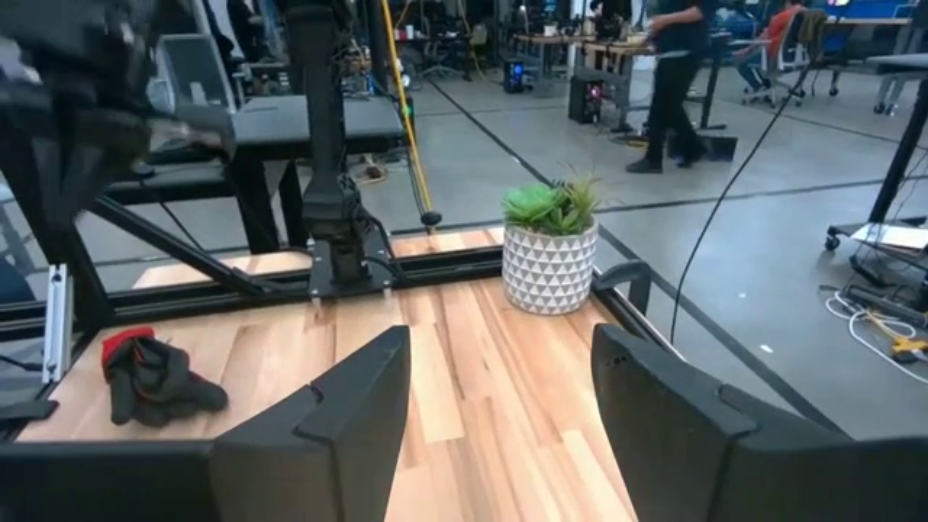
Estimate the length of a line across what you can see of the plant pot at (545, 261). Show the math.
Physical span ≈ 12.5 cm
Edge pixels: (503, 269), (592, 269)
Span in pixels = 592 − 503 = 89 px
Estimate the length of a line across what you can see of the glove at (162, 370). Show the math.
Physical span ≈ 9.3 cm
Edge pixels: (157, 340), (171, 419)
Span in pixels = √((171 − 157)² + (419 − 340)²) = 80 px
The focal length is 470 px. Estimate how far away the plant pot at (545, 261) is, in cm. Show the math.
Distance = focal length × physical span / span in pixels = 470 × 12.5 / 89 = 66.0 cm
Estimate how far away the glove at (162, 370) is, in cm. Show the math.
Distance = focal length × physical span / span in pixels = 470 × 9.3 / 80 = 54.6 cm
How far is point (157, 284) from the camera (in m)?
0.76
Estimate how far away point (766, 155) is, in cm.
415.6
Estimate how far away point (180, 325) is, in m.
0.68
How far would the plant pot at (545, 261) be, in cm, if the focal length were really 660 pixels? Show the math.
Distance = focal length × physical span / span in pixels = 660 × 12.5 / 89 = 92.7 cm
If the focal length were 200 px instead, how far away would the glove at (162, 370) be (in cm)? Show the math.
Distance = focal length × physical span / span in pixels = 200 × 9.3 / 80 = 23.3 cm
